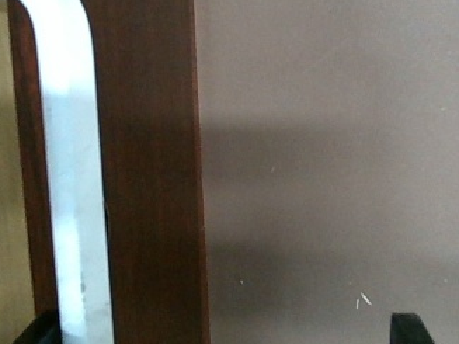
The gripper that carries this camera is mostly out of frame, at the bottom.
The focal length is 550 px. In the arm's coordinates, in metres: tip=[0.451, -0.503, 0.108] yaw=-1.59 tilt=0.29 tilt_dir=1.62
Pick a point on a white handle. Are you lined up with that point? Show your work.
White handle: pixel (55, 9)
Where the gripper would land: (308, 234)
Error right in the picture: about -0.028 m
Error up in the picture: about 0.095 m
Picture right, in the arm's axes = (cos(yaw), sin(yaw)) = (cos(-1.59), sin(-1.59)) = (-0.019, -1.000)
Picture up, in the arm's axes = (-sin(yaw), cos(yaw)) = (1.000, -0.019)
Move = error right * picture right + error up * picture up = -0.028 * (-0.019, -1.000) + 0.095 * (1.000, -0.019) = (0.096, 0.026) m
Goal = tip + move = (0.451, -0.503) + (0.096, 0.026) = (0.547, -0.477) m
Length of the move = sqrt(0.096^2 + 0.026^2) = 0.099 m
Lined up (within 0.02 m)? 0.099 >= 0.02, so no
